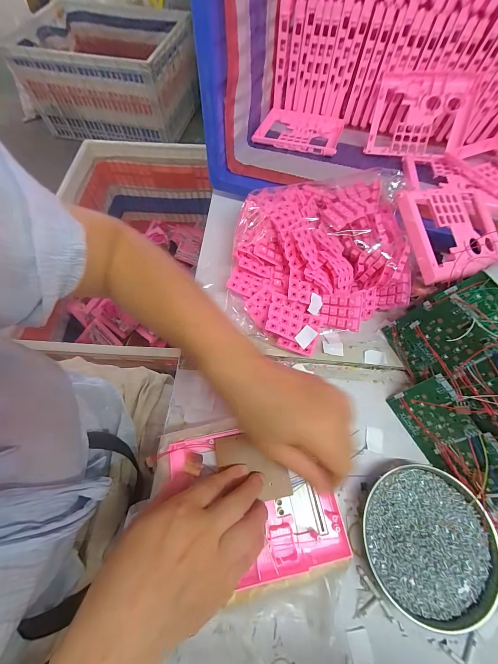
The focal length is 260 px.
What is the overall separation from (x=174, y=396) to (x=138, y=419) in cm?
8.1

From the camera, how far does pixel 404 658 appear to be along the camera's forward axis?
0.828 ft

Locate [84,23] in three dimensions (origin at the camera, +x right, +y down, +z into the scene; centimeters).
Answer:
(-100.1, -188.2, 161.0)

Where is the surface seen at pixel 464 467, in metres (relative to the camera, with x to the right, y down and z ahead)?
(0.245, 0.153, 0.299)

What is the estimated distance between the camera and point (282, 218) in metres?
0.36

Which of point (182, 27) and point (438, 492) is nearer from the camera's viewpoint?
point (438, 492)

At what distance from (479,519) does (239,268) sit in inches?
16.16

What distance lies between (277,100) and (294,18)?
4.66 inches

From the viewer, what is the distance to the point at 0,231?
0.19m

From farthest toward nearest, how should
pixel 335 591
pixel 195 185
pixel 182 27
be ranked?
pixel 182 27, pixel 195 185, pixel 335 591

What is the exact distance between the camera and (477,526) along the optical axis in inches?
11.01

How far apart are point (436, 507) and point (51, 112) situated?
2.35 metres

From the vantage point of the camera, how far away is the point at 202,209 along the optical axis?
4.057ft

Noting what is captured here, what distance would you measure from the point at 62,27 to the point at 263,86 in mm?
1987

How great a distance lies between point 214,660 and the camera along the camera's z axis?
250 mm

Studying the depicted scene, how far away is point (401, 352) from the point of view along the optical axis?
36.1 cm

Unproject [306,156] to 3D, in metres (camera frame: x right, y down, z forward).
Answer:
(0.111, -0.343, 0.514)

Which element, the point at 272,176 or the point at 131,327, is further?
the point at 131,327

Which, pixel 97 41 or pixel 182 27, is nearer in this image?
pixel 182 27

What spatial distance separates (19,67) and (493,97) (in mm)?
2099

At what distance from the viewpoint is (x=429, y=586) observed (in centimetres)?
25.7

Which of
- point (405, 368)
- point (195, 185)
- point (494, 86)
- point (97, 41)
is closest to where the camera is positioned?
point (405, 368)

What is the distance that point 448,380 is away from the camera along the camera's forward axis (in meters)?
0.30
